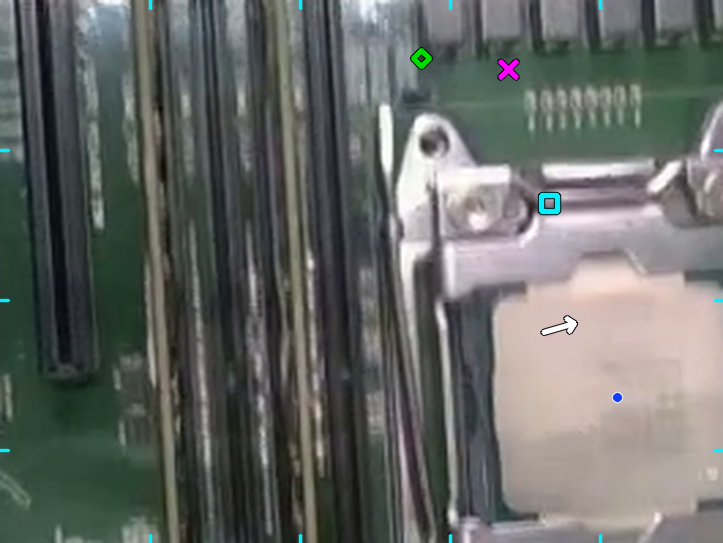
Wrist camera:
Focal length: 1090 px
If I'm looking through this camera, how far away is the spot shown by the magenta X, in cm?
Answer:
Roughly 19.9 centimetres
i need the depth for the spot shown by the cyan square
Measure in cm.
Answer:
Roughly 19.6 centimetres
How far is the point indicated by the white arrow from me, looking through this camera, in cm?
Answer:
Roughly 19.5 centimetres
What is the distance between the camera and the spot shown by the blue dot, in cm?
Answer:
Roughly 19.6 centimetres
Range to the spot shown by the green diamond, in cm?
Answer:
Roughly 19.7 centimetres
